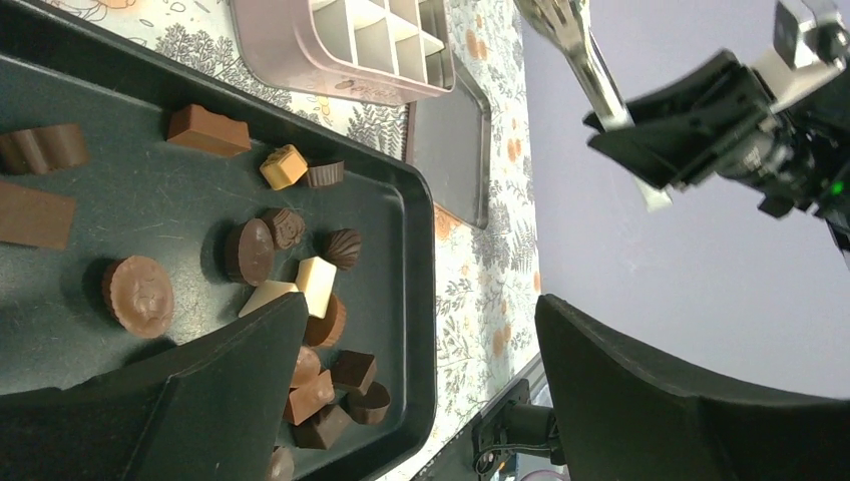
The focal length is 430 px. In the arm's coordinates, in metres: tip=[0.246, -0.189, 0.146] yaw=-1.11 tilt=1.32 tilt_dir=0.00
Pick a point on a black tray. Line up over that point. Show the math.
Black tray: pixel (163, 194)
Where the gripper would land: (185, 305)
Offset right in the image ~ -0.017 m
Offset up in the image ~ 0.053 m
Image right, in the arm's axes = (cos(yaw), sin(yaw)) = (cos(-1.11), sin(-1.11)) = (0.445, -0.896)
Image up, in the arm's axes = (-sin(yaw), cos(yaw)) = (0.896, 0.445)
Move = offset right * image right + offset up * image up = -0.017 * (0.445, -0.896) + 0.053 * (0.896, 0.445) = (0.040, 0.039) m
Target = tip + move = (0.246, -0.189) + (0.040, 0.039) = (0.286, -0.150) m
Distance to move = sqrt(0.040**2 + 0.039**2) = 0.056 m
Lined up before moving (within 0.02 m)? 0.056 >= 0.02, so no
